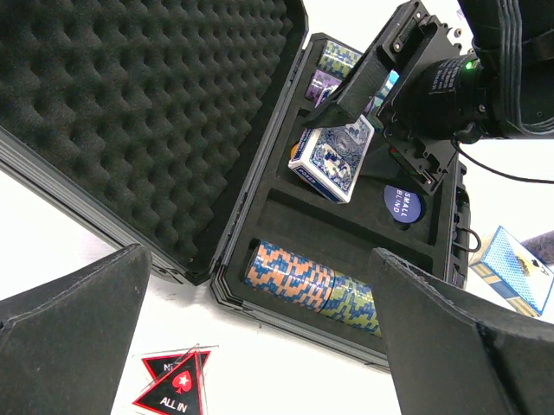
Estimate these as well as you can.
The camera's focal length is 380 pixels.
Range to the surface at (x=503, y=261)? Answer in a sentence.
The z-distance from the camera to the surface at (x=503, y=261) is 433 mm.
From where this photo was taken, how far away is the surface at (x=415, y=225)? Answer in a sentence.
Measured from the camera, the surface at (x=415, y=225) is 390 mm away.
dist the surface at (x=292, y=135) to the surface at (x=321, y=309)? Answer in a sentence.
The actual distance between the surface at (x=292, y=135) and the surface at (x=321, y=309) is close to 172 mm.
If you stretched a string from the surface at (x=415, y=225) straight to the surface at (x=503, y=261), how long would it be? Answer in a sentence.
The surface at (x=415, y=225) and the surface at (x=503, y=261) sit about 133 mm from each other.
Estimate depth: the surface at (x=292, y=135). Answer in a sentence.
The z-distance from the camera to the surface at (x=292, y=135) is 374 mm.
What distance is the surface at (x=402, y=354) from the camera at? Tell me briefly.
The surface at (x=402, y=354) sits 110 mm from the camera.
